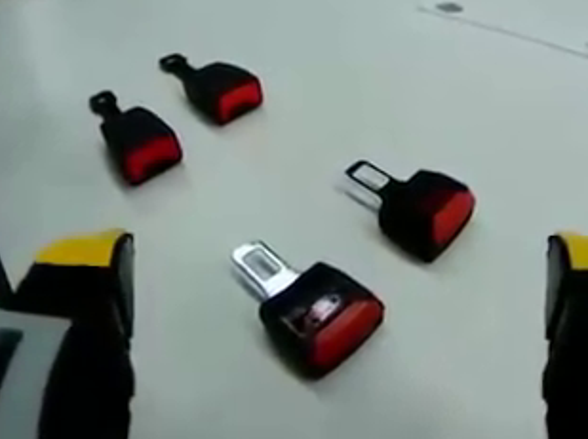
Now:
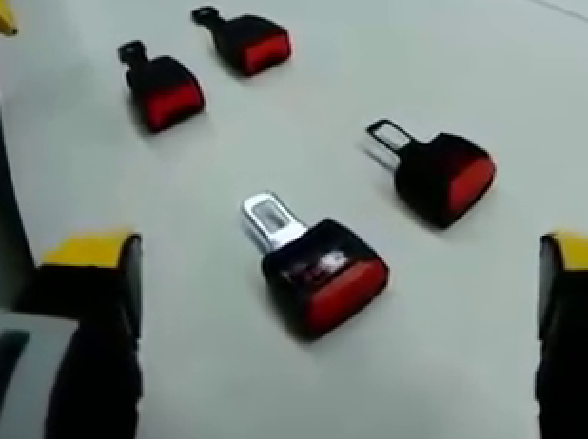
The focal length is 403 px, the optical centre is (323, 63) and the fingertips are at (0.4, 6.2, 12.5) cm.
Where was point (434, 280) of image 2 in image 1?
[425, 314]
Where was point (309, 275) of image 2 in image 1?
[308, 318]
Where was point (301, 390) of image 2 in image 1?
[309, 426]
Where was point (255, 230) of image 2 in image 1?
[248, 279]
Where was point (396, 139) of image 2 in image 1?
[375, 179]
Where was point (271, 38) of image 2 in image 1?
[242, 86]
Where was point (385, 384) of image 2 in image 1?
[391, 415]
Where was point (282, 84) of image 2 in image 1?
[256, 131]
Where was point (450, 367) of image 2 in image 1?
[450, 393]
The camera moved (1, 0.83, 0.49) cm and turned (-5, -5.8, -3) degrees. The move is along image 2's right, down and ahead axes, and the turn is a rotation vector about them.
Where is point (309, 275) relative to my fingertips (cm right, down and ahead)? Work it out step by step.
Match in image 1: (308, 318)
Lens distortion: too large to triangulate
Depth by eye ≈ 16.6 cm
Right of the camera ≈ -0.6 cm
Down from the camera ≈ 9.7 cm
From the fingertips = (right, down, depth) − fingertips = (-0.6, 9.7, 16.6) − (0.4, 6.2, 12.5) = (-1.0, 3.5, 4.1) cm
Between the fingers? no
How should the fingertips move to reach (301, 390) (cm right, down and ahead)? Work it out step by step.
Match in image 1: (309, 426)
Lens distortion: too large to triangulate
Depth by eye ≈ 13.6 cm
Right of the camera ≈ -1.0 cm
Down from the camera ≈ 14.7 cm
From the fingertips = (right, down, depth) − fingertips = (-1.0, 14.7, 13.6) − (0.4, 6.2, 12.5) = (-1.4, 8.5, 1.1) cm
Between the fingers? no
